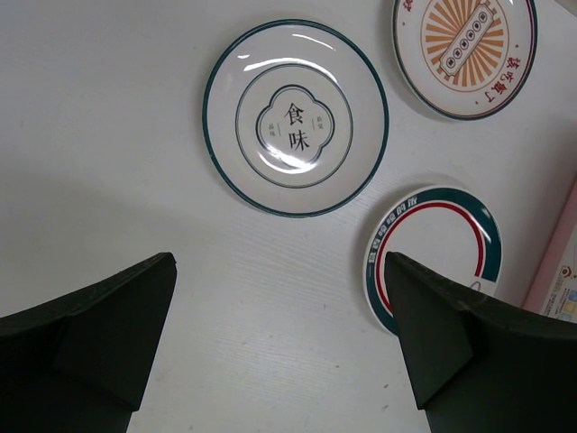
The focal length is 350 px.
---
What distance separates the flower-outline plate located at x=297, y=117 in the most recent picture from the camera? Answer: Maybe 34.0 cm.
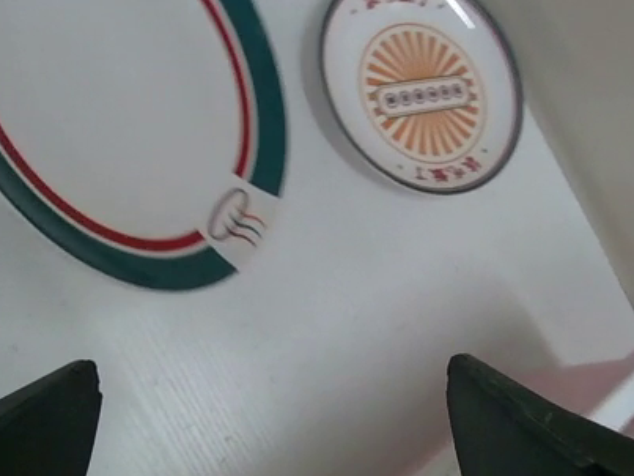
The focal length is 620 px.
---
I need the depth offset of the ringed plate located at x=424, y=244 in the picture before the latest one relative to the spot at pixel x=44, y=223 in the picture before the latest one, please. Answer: About 9.9 cm.
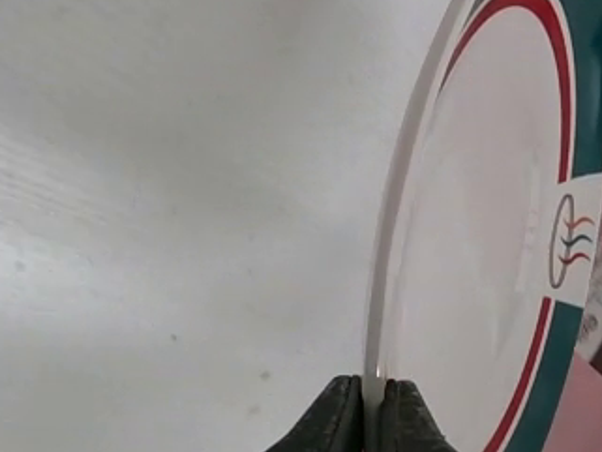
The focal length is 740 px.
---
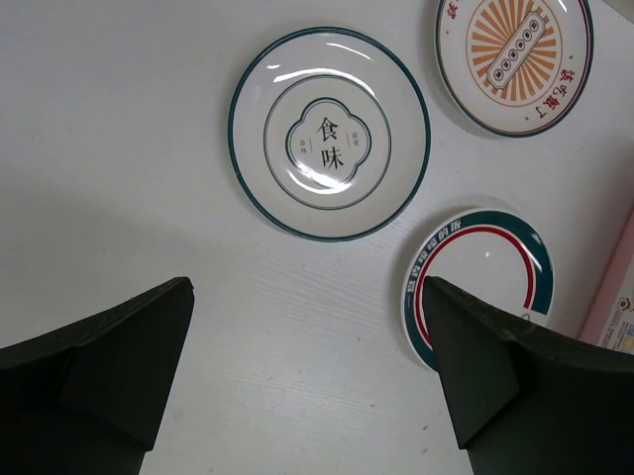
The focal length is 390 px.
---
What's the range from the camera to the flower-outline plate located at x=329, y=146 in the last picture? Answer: About 34.5 cm from the camera.
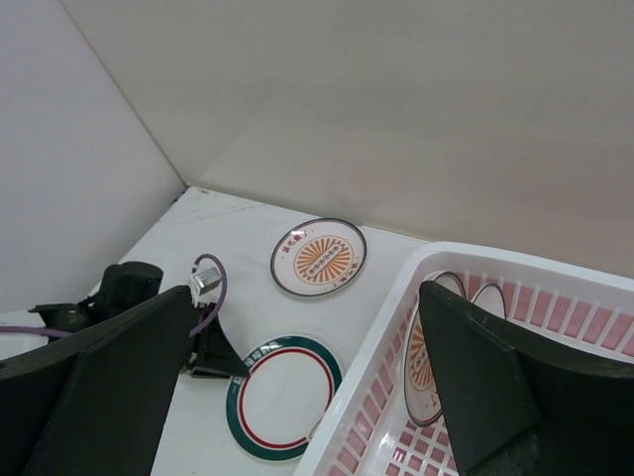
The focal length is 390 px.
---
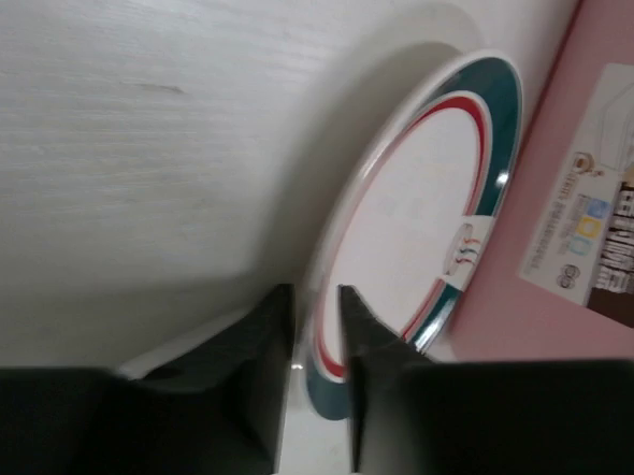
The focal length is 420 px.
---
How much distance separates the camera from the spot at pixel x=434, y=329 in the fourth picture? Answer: Maybe 13.8 cm.
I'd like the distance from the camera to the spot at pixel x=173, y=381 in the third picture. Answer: Depth: 37.9 cm.
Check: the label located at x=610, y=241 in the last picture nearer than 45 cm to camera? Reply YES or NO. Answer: YES.
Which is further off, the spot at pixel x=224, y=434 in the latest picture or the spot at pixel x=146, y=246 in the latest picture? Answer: The farther one is the spot at pixel x=146, y=246 in the latest picture.
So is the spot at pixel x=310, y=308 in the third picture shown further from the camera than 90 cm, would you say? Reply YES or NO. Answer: NO.
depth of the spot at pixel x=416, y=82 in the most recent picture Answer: Estimated at 15.8 cm.
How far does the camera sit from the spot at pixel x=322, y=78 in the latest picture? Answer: Roughly 12.0 cm.
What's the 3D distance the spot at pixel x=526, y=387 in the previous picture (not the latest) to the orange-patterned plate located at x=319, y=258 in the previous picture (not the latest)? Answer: Roughly 64.4 cm in a straight line.
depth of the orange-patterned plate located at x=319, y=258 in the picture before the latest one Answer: 71.5 cm.
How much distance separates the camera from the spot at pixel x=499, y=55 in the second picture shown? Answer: The spot at pixel x=499, y=55 in the second picture shown sits about 51.2 cm away.
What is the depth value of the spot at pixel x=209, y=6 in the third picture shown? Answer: Somewhere near 28.2 cm.
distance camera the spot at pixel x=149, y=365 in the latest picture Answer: Roughly 11.2 cm.
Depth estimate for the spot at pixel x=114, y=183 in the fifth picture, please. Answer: 87.7 cm or so.
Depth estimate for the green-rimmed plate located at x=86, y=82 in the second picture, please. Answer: Maybe 40.3 cm.
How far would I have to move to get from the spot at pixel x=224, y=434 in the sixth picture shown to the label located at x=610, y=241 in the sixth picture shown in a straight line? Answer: ~28.0 cm
